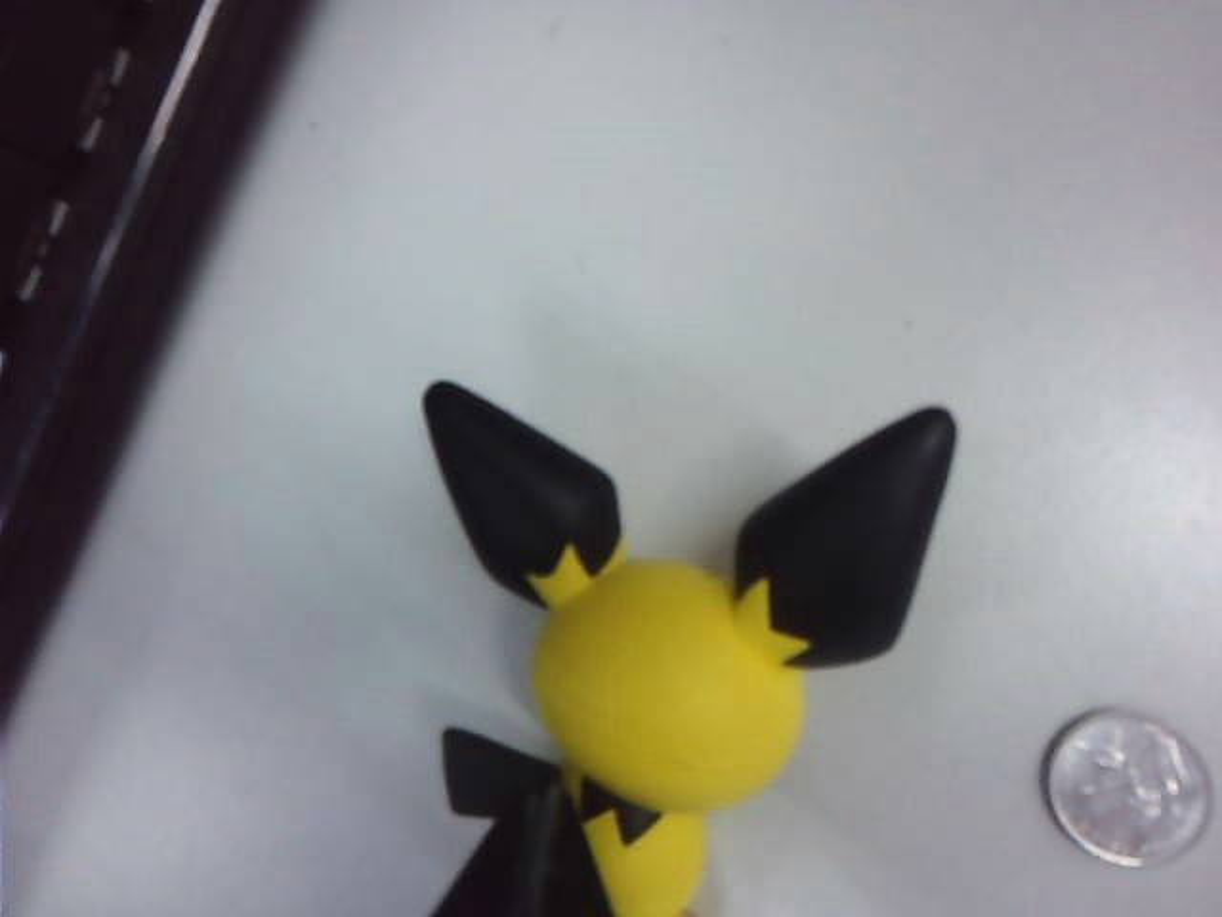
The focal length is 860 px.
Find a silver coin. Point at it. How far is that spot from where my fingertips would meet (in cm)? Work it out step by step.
Where the fingertips would meet: pixel (542, 808), depth ≈ 9.5 cm
Silver coin: pixel (1127, 784), depth ≈ 10.2 cm
Forward = object depth − fingertip depth = 10.2 − 9.5 = 0.7 cm
Right of the fingertips ≈ 6.8 cm
Down from the fingertips ≈ 0.0 cm
Distance = √(forward² + right² + down²) = √(0.7² + 6.8² + 0.0²) = 6.8 cm
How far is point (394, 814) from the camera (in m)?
0.12
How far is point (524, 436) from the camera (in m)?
0.09
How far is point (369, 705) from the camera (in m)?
0.12
